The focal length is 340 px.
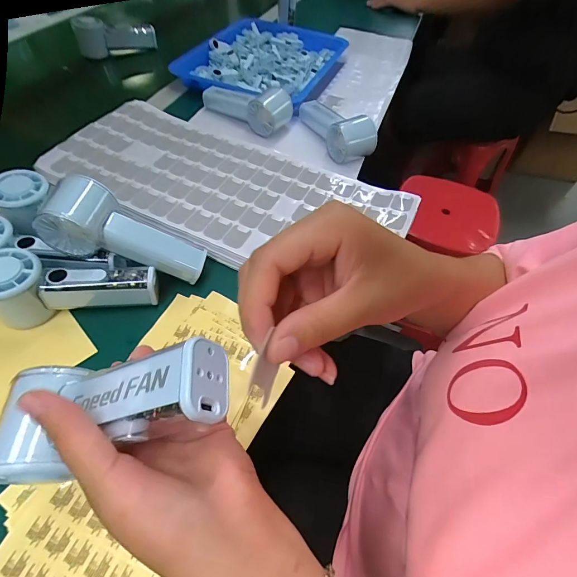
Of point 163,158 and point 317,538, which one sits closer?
point 317,538

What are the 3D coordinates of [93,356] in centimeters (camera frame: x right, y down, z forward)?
(-18.6, 6.5, 32.3)

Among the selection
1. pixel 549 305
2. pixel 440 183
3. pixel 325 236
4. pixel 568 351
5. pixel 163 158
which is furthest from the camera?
pixel 440 183

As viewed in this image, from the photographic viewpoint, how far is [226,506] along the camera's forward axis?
0.518 feet

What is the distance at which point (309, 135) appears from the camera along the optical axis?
0.571 metres

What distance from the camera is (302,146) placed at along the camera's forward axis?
0.571m

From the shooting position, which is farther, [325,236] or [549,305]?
[549,305]

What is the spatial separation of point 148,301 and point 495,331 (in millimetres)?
308

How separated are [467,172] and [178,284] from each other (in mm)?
1254

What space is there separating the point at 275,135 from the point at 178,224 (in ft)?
0.882

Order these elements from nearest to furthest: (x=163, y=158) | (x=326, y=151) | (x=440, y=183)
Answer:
(x=163, y=158)
(x=326, y=151)
(x=440, y=183)

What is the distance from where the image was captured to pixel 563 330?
192 mm

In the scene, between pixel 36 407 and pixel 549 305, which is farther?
pixel 549 305

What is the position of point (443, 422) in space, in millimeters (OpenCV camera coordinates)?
(98, 85, 214)

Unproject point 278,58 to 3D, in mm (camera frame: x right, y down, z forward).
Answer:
(-21, -478, 704)

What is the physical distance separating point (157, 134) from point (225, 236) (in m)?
0.246

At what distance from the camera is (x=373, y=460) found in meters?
0.355

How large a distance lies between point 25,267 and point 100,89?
2.137 ft

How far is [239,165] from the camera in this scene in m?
0.482

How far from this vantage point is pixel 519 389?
19.0cm

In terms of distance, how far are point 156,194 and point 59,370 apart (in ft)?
0.932

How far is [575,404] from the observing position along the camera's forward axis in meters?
0.172

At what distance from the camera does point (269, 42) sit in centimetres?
77.2
